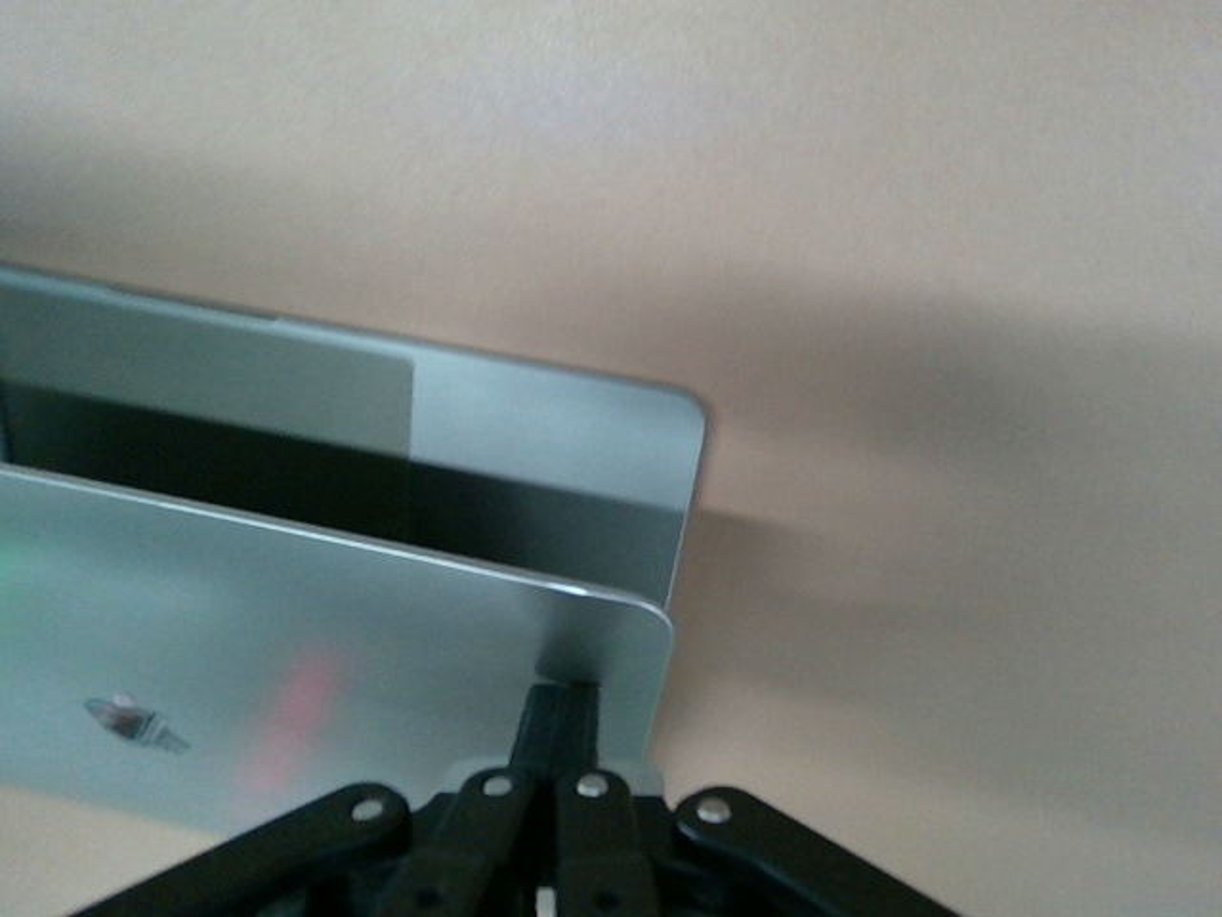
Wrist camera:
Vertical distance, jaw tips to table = 3 in
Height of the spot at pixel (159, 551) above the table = 3 in
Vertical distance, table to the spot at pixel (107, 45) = 0 in
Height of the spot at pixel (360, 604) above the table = 3 in
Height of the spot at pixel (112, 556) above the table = 3 in
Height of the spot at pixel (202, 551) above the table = 3 in
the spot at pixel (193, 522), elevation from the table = 3 in
